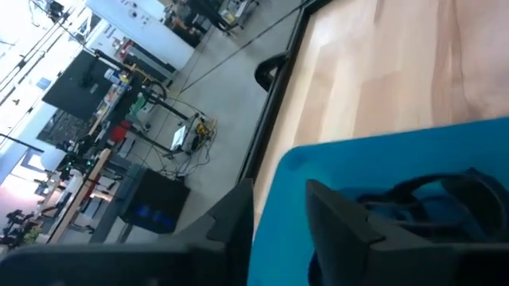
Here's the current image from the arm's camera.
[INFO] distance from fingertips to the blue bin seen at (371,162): 11.3 cm
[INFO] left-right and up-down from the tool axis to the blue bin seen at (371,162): right: 7.6 cm / down: 2.2 cm
